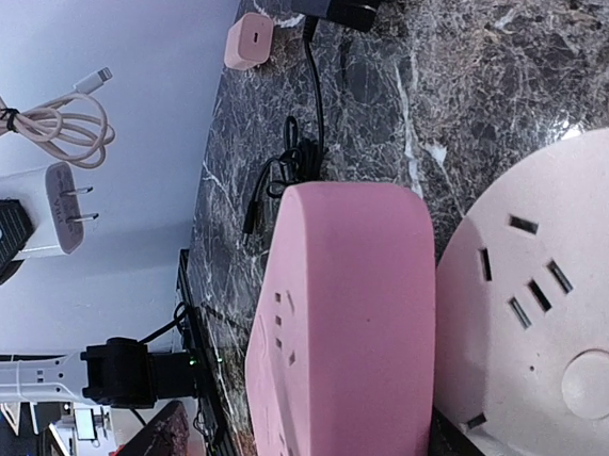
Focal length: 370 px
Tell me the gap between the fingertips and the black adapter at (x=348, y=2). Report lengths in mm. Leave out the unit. 170
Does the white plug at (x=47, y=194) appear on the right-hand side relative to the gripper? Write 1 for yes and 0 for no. 0
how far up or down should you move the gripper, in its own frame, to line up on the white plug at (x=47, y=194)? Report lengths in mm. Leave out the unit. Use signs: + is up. 47
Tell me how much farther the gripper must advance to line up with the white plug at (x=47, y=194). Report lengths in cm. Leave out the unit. 6.3
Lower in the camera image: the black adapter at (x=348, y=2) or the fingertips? the fingertips
